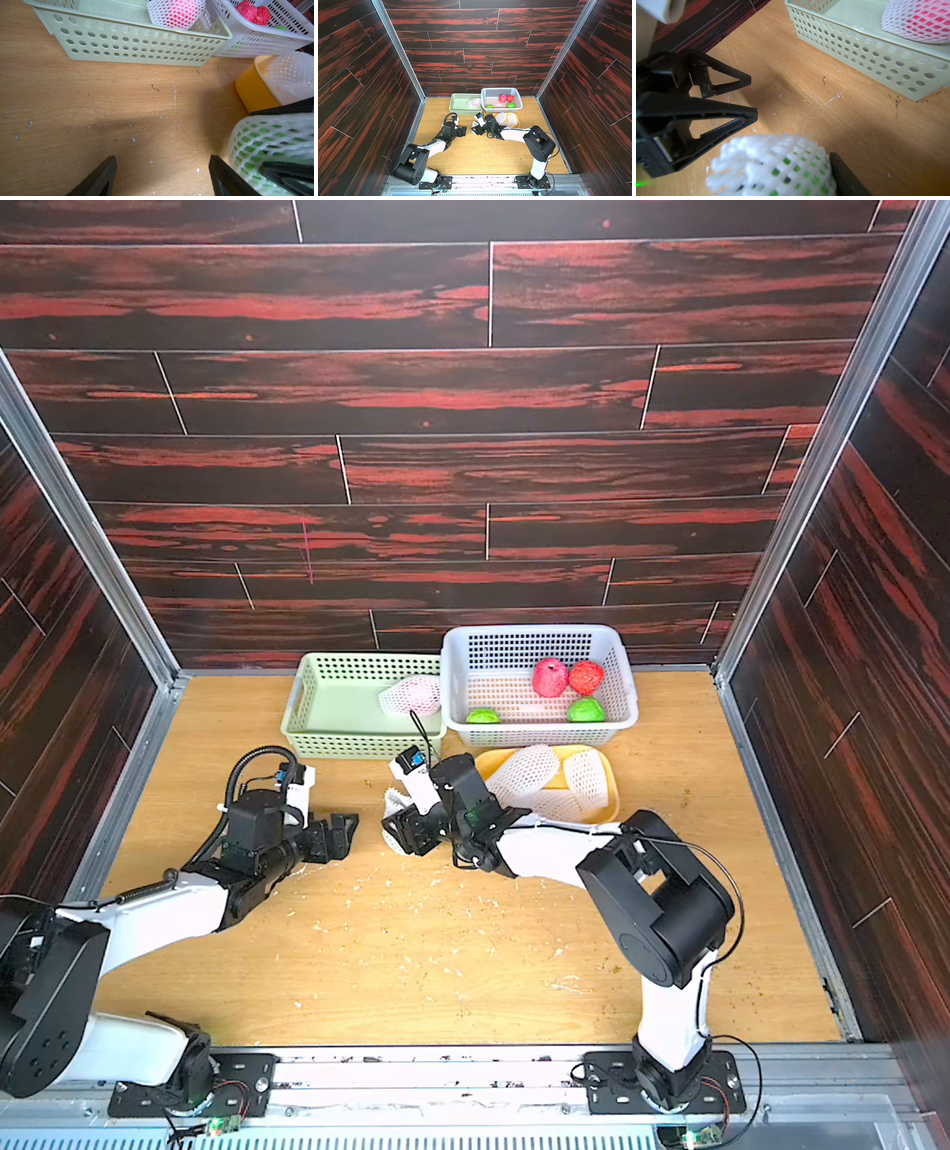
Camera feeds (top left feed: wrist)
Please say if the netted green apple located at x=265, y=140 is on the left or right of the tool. Right
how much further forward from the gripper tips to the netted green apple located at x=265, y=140 ~1.6 centimeters
